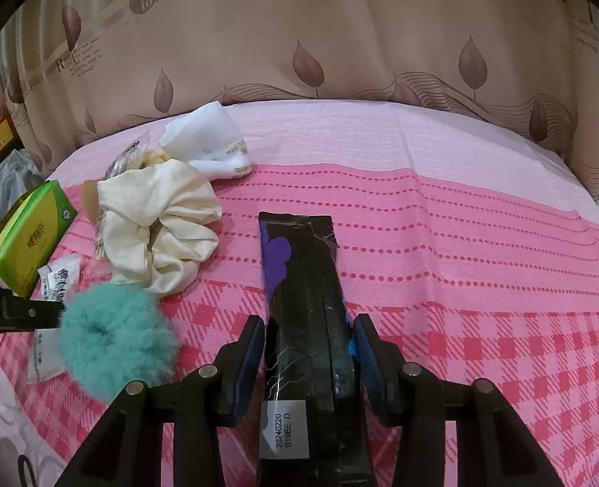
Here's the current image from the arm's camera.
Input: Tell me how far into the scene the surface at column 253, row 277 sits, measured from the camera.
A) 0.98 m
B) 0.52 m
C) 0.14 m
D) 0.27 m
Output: C
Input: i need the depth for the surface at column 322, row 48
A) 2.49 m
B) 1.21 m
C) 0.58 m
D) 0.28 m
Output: D
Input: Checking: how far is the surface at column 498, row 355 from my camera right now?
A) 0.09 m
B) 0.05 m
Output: A
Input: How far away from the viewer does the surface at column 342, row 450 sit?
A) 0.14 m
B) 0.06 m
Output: B
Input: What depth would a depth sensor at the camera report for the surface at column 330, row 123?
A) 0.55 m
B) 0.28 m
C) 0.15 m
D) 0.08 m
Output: B
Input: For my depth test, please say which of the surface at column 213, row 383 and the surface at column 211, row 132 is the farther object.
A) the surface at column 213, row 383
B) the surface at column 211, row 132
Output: B
